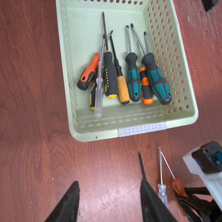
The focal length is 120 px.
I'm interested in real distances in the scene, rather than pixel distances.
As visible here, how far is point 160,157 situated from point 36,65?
31.7 cm

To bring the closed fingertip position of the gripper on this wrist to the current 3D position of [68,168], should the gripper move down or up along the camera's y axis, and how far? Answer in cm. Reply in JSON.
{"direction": "down", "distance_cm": 4.9}

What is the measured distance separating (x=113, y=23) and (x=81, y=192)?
353 millimetres

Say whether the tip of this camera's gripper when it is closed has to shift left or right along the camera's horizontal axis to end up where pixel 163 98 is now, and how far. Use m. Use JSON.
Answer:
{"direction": "right", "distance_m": 0.100}

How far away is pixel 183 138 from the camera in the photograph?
11.37 inches

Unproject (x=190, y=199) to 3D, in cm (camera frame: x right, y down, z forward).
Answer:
(14.5, 15.1, 22.4)

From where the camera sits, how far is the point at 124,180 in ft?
0.811

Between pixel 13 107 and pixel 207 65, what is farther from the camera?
pixel 207 65

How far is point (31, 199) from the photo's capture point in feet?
0.700

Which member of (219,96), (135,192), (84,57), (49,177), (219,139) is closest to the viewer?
(49,177)

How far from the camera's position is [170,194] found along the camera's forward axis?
25.9 cm

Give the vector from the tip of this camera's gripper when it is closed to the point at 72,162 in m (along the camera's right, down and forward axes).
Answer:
(-0.073, 0.041, 0.141)

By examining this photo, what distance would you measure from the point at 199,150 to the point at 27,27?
386mm

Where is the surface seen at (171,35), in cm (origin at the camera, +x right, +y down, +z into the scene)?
(12.3, -14.4, 25.2)

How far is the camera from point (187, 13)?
363 millimetres

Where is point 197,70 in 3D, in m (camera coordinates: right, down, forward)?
(0.232, -0.102, 0.334)

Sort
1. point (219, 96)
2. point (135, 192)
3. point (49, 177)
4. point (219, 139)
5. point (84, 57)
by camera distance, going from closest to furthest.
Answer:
point (49, 177) → point (135, 192) → point (84, 57) → point (219, 139) → point (219, 96)

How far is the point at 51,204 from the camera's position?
8.56 inches

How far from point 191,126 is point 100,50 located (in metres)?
0.274

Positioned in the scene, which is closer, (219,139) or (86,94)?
(86,94)

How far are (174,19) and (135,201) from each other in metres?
0.342

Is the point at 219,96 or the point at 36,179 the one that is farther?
the point at 219,96

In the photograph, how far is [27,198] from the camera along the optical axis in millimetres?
213

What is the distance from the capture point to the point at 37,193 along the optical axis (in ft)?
0.711

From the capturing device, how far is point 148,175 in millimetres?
257

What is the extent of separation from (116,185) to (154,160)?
94 mm

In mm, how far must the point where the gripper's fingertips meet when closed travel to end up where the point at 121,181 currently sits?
173
